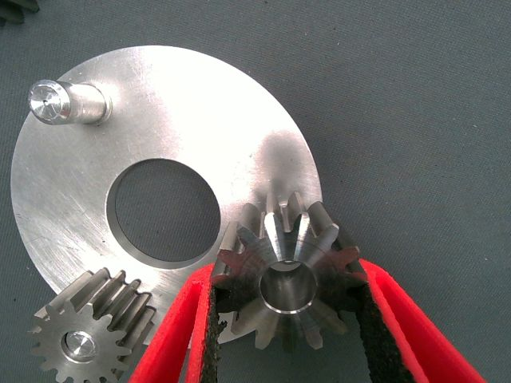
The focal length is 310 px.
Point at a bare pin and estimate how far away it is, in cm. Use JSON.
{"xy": [60, 104], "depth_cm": 10.3}
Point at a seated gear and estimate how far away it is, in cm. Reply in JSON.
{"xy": [88, 339], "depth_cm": 12.3}
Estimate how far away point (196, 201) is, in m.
0.138
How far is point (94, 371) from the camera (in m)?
0.125
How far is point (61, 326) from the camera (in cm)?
12.2
